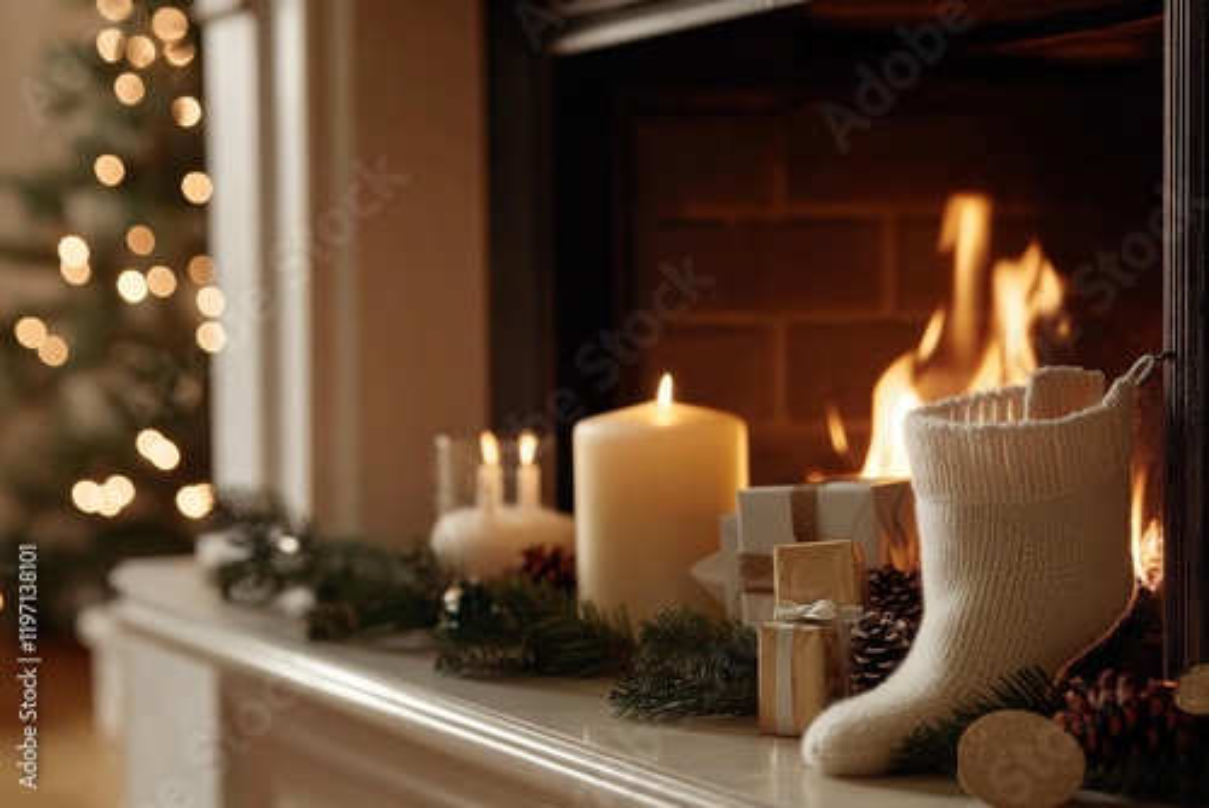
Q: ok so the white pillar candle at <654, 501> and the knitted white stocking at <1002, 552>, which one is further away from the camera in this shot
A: the white pillar candle
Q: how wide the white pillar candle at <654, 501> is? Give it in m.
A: 0.096 metres
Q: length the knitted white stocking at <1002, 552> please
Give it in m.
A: 0.233 metres
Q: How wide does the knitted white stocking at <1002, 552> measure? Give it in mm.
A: 123 millimetres
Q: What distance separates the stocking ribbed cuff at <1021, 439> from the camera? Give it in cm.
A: 159.1 centimetres
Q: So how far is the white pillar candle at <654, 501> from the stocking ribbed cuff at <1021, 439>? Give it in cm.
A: 35.8 centimetres
